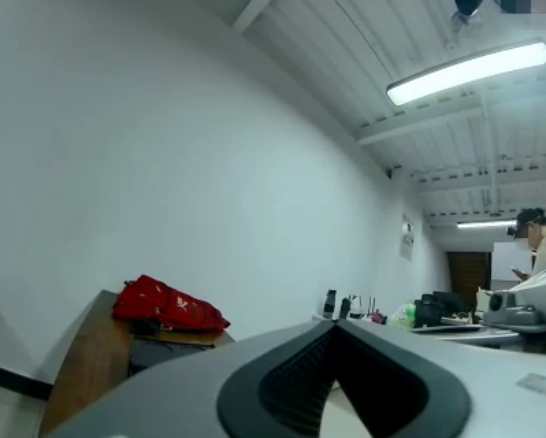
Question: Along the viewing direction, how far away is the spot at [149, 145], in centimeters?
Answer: ~98.5 centimeters.

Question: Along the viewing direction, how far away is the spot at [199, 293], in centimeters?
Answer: ~108.0 centimeters.

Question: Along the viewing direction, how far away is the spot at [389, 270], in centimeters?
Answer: ~189.3 centimeters.

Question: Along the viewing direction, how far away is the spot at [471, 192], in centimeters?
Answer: ~207.7 centimeters.

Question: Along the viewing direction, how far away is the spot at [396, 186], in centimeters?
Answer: ~219.7 centimeters.

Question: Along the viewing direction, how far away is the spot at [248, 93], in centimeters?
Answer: ~128.2 centimeters.

